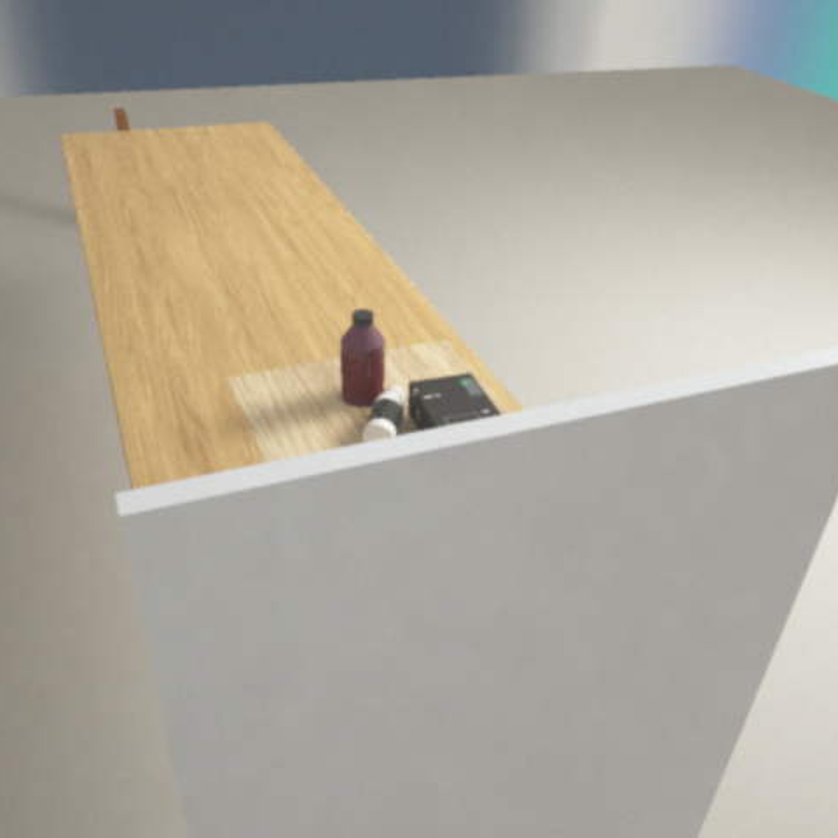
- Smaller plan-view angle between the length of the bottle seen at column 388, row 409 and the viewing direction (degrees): 8
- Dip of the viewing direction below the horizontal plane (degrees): 34
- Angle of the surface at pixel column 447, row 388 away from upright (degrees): 90
